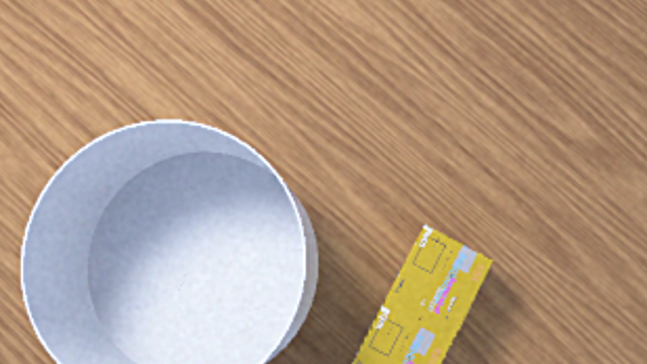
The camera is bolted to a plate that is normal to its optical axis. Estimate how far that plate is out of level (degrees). 7
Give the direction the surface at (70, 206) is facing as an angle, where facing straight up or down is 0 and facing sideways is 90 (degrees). 90
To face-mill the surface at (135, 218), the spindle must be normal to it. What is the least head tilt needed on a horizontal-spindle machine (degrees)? 90
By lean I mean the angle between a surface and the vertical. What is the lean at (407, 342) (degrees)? 90
